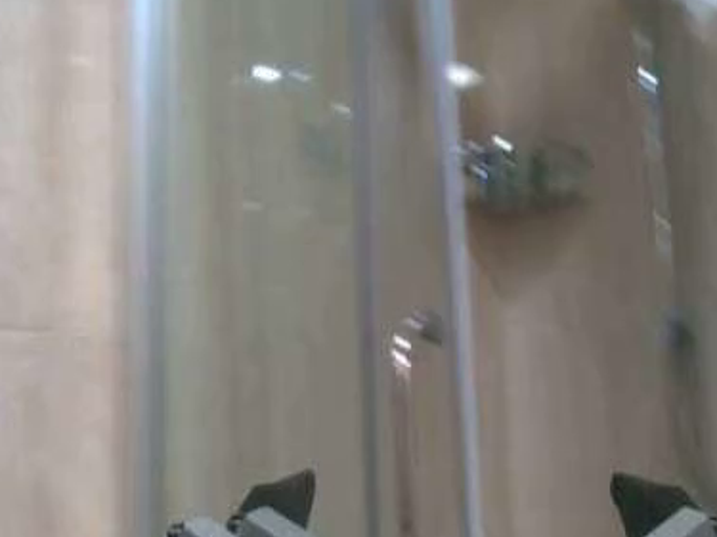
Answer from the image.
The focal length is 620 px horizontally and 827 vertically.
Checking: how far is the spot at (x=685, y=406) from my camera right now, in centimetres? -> Roughly 103.5 cm.
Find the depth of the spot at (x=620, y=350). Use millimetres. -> Roughly 1133 mm.
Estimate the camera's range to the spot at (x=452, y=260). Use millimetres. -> Roughly 494 mm.
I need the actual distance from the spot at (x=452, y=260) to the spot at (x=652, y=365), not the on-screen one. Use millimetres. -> Roughly 762 mm.
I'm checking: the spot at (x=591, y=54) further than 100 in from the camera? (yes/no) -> No.
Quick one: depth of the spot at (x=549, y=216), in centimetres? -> Roughly 126.7 cm.
